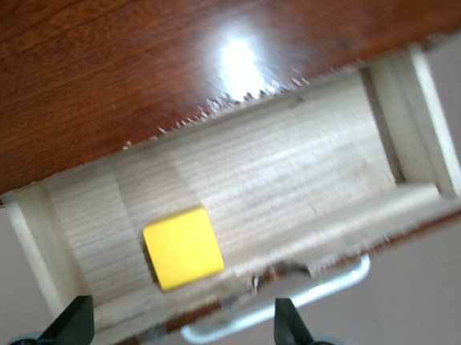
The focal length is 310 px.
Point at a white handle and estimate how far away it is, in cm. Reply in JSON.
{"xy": [209, 331], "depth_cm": 24.8}
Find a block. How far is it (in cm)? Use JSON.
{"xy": [181, 241], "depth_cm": 22.4}
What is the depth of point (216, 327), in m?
0.25
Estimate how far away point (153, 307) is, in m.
0.23
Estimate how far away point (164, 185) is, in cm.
27.1
